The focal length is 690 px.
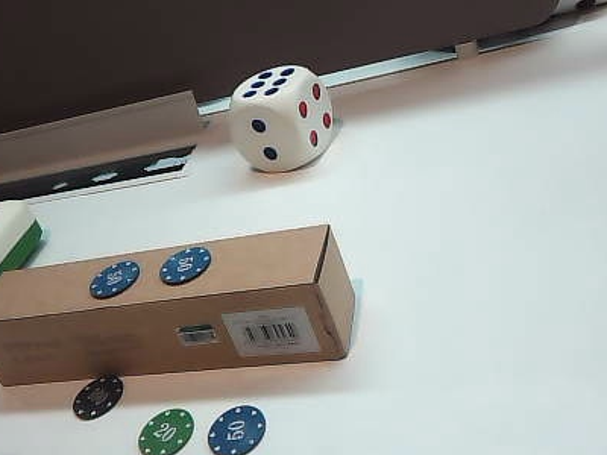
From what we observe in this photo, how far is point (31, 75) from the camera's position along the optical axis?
2.919 feet

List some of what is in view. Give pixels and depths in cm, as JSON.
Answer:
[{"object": "black chip", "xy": [96, 398], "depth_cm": 50.6}, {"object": "worktop", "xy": [574, 319], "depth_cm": 43.3}, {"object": "box", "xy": [163, 313], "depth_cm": 47.2}]

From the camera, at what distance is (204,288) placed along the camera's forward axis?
0.46 meters

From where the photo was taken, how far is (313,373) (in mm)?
462

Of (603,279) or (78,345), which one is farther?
(78,345)

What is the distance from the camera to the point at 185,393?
48.4 centimetres

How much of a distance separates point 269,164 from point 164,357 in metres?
0.27

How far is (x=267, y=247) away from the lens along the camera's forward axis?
478 mm

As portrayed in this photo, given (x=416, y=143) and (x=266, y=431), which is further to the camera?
(x=416, y=143)

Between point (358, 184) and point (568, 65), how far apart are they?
0.821ft

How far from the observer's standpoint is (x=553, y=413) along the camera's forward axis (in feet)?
1.26

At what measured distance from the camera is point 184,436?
0.45 m

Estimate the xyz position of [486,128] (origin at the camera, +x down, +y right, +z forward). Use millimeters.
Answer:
(-93, 170, 651)

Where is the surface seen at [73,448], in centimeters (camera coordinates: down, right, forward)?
(15.3, -15.9, 47.4)

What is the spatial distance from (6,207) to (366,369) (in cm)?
44.4

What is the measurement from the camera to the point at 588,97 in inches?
25.11

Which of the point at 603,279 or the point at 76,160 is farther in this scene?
the point at 76,160

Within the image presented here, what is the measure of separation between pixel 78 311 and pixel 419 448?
0.25 m
